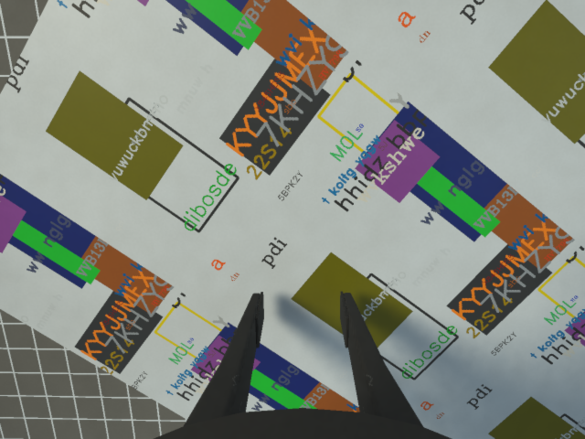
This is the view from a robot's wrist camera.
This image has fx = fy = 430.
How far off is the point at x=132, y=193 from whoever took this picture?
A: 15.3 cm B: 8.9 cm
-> A: 15.3 cm
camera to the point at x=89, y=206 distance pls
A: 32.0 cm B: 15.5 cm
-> B: 15.5 cm
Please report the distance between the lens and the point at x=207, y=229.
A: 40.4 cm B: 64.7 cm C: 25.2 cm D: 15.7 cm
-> D: 15.7 cm
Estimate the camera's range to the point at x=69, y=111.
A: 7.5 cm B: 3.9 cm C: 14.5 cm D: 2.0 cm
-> C: 14.5 cm
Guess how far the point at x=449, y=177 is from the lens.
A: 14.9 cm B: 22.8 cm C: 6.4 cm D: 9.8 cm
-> A: 14.9 cm
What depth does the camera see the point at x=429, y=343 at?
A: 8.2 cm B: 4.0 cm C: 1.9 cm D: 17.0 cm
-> D: 17.0 cm
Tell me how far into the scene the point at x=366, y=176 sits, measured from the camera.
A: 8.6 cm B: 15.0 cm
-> B: 15.0 cm
